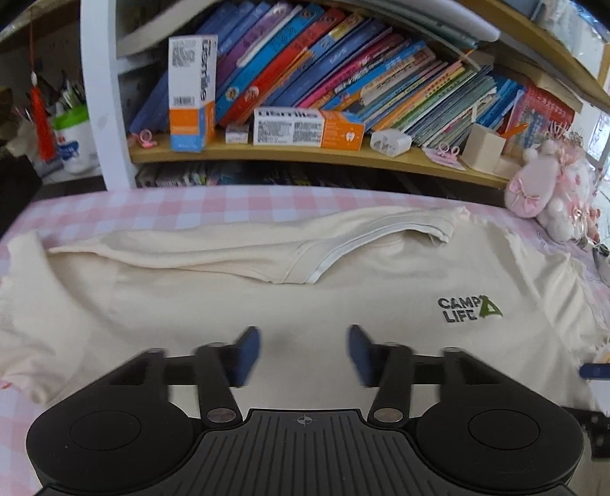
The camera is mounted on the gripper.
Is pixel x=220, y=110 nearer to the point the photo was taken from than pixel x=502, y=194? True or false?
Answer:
true
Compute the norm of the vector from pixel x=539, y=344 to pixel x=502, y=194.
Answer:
approx. 35.3 cm
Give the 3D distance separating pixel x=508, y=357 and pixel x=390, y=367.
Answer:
approx. 20.4 cm
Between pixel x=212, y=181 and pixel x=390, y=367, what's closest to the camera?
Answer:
pixel x=390, y=367
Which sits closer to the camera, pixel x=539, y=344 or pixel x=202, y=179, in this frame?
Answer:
pixel x=539, y=344
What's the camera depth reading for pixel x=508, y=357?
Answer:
approx. 20.2 cm
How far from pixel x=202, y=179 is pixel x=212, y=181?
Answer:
approx. 1.6 cm
